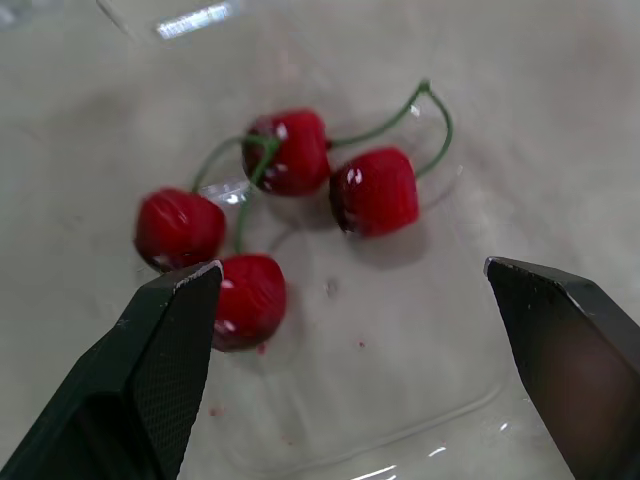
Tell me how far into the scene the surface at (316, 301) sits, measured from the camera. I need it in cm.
13.5 centimeters.

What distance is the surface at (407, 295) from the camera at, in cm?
13.2 centimeters.

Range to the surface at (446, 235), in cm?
13.5 centimeters.

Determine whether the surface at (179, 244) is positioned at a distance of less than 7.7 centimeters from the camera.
No.

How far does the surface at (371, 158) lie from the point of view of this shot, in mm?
128 millimeters.

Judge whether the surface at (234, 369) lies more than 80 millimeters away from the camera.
Yes.

